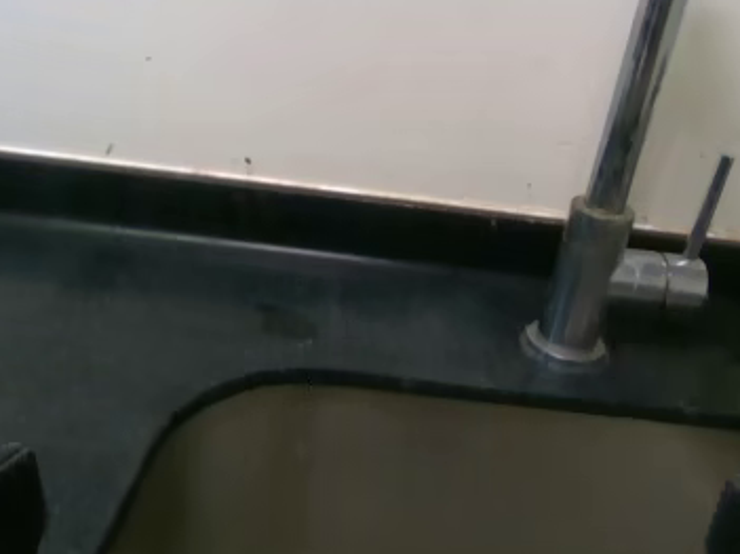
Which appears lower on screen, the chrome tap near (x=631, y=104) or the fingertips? The fingertips
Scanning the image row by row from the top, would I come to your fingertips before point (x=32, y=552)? Yes
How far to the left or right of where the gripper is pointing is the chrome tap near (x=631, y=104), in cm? 11.3cm to the right
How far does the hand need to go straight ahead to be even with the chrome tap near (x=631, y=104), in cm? Approx. 28.7cm
